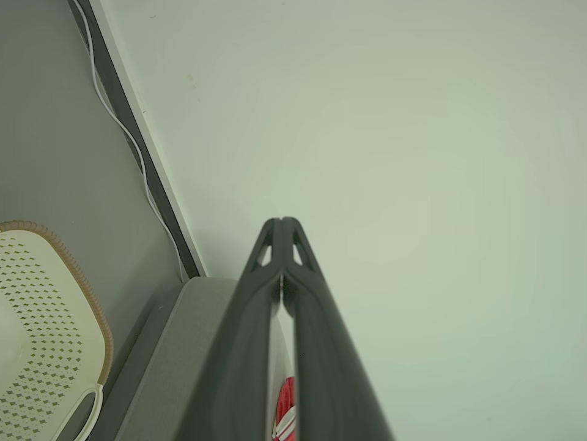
[request] Camera-wise, the basket at [74, 288] or point [405, 358], which is closer?
[reply] The nearer one is the basket at [74, 288].
[request] Please compare point [216, 252] and point [108, 192] and say which is nearer to the camera.
[reply] Looks like point [108, 192].
[request] So is point [370, 129] further from the camera than 0.2 meters, would you say?
[reply] Yes.
[request] point [93, 197] further than 0.88 meters from cam
[reply] No.
